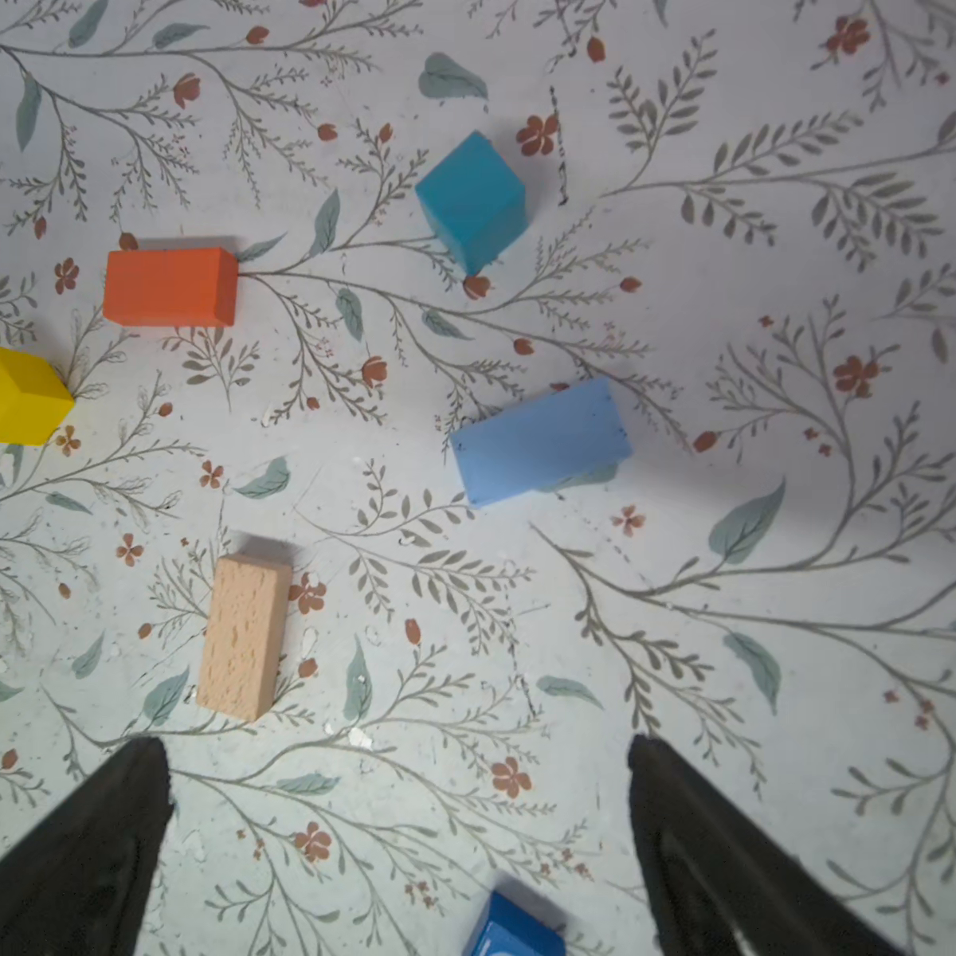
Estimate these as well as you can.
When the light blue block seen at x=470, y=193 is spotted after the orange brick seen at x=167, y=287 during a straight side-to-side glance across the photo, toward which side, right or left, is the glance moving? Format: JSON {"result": "right"}
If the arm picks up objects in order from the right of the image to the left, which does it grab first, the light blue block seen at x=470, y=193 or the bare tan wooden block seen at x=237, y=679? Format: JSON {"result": "the light blue block"}
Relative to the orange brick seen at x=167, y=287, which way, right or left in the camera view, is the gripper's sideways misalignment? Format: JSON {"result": "right"}
